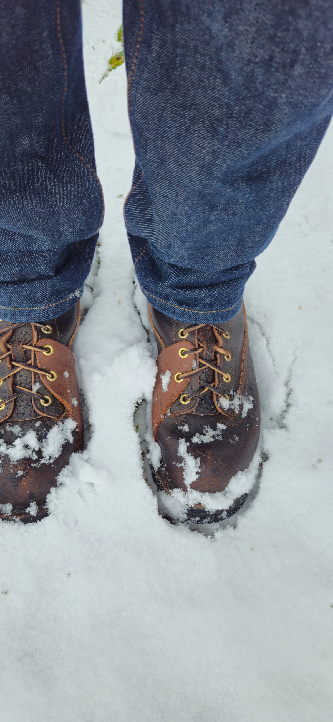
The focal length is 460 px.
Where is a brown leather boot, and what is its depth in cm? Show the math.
Location: (203, 406)
Edge pixels: (201, 324), (207, 519)
Span in the image = √((207 - 201)² + (519 - 324)²) = 195 px
Physical span ≈ 18.9 cm
Depth = focal length · physical span / span in the image = 460 · 18.9 / 195 = 44.6 cm
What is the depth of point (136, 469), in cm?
46.1
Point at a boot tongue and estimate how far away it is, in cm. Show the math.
Location: (22, 373)
Edge pixels: (21, 325), (23, 416)
Span in the image = √((23 - 21)² + (416 - 325)²) = 91 px
Physical span ≈ 8.6 cm
Depth = focal length · physical span / span in the image = 460 · 8.6 / 91 = 43.5 cm
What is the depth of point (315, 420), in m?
0.51
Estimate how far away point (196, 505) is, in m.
0.43
